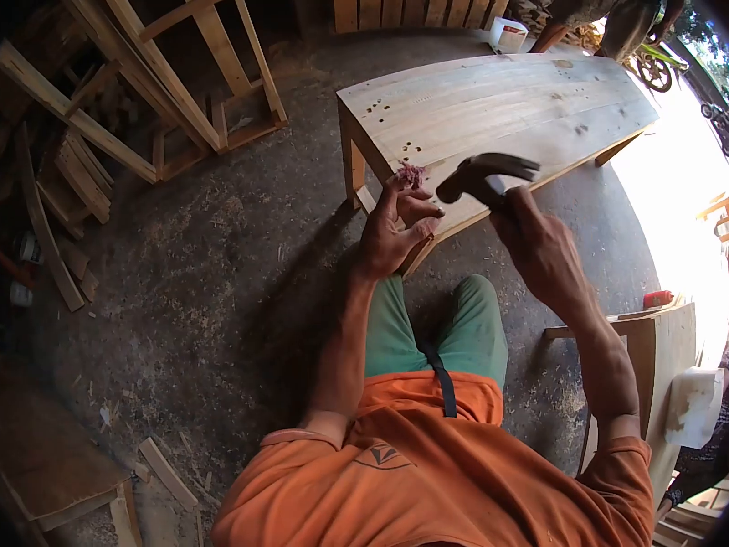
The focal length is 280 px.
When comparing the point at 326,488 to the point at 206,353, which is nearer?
the point at 326,488

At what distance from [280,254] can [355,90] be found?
55.5 centimetres

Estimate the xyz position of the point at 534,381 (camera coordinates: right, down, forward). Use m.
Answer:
(0.560, 0.355, 0.751)

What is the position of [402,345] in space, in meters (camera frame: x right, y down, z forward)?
(0.075, 0.141, 0.536)

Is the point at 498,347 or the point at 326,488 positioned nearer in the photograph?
the point at 326,488

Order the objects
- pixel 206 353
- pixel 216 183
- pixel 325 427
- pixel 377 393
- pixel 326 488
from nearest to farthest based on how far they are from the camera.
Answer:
pixel 326 488
pixel 325 427
pixel 377 393
pixel 206 353
pixel 216 183

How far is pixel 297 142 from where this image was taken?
0.931 meters

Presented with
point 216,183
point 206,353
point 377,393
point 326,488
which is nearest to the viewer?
point 326,488

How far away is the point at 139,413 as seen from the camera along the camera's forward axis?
2.413ft

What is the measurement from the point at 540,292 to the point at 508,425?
743 mm

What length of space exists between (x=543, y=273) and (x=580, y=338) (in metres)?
0.096

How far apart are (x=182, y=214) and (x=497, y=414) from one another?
1.164 metres

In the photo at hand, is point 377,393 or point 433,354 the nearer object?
point 377,393

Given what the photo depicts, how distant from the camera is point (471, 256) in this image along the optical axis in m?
0.830

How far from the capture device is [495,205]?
254mm

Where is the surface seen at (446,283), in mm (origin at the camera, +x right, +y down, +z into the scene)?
(241, 30, 806)

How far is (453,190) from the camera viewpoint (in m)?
0.291

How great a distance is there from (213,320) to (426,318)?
0.664m

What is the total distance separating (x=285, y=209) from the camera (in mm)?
869

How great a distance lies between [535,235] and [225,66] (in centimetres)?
127.5

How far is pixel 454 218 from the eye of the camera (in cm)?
36.7

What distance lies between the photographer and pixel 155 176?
893mm

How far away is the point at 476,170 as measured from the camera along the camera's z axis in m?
0.242
